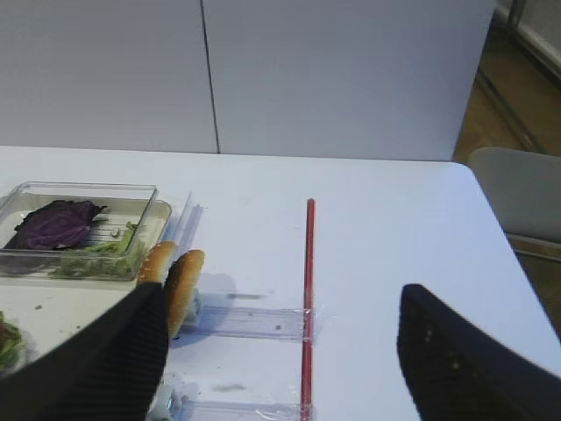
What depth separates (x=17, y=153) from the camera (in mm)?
752

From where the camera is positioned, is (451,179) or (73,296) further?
(451,179)

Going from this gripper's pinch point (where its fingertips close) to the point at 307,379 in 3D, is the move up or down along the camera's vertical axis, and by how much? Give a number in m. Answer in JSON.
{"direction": "down", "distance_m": 0.148}

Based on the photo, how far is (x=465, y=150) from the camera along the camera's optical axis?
2023mm

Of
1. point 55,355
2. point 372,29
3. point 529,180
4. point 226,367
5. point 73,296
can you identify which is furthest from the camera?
point 529,180

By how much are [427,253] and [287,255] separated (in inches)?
7.24

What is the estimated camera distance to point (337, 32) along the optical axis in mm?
613

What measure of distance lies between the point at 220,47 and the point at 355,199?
304 mm

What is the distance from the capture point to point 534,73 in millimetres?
2704

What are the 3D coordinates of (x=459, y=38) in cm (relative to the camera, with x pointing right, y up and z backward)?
(24.9, 22.4, -60.7)

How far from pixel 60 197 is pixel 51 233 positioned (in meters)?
0.079

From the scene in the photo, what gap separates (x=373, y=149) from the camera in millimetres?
731

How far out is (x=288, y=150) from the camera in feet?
2.434

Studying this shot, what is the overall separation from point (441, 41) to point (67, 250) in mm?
572

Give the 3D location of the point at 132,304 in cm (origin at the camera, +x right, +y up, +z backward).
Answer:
(-3.5, -2.5, -10.1)

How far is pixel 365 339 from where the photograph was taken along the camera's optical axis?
0.463 meters

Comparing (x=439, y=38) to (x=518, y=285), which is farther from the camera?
(x=439, y=38)

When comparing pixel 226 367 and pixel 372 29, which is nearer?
pixel 226 367

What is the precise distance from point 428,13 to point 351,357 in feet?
1.504

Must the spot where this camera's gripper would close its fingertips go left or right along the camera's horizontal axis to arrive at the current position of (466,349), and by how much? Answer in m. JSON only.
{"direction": "right", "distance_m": 0.036}

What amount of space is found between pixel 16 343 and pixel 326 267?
347 millimetres

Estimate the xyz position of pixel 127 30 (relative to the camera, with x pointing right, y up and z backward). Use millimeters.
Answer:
(-227, 244, -629)

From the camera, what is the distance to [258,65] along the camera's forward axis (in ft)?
2.135

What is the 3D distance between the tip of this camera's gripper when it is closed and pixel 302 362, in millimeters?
351

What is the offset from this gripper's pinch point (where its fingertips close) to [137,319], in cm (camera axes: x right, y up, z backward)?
(-3.3, 0.5, 2.2)

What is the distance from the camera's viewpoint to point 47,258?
0.517 meters

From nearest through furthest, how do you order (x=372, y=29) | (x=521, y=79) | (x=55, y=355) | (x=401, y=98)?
(x=55, y=355), (x=372, y=29), (x=401, y=98), (x=521, y=79)
